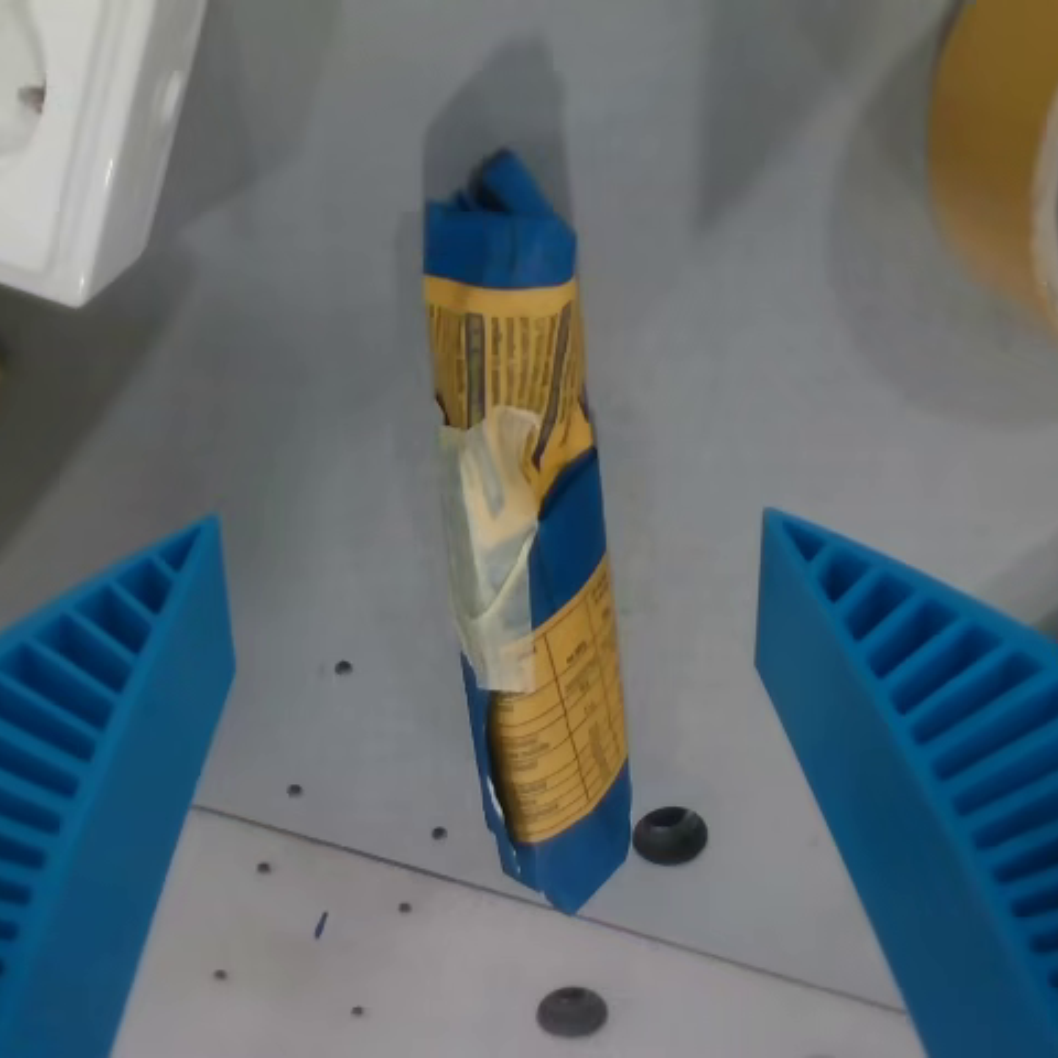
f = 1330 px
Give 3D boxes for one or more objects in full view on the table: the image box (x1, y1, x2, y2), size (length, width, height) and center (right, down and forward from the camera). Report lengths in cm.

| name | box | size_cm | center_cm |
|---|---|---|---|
| blue and yellow wrapper | [423, 152, 630, 913] | [14.9, 3.1, 3.6] | [0.1, 0.5, 26.5] |

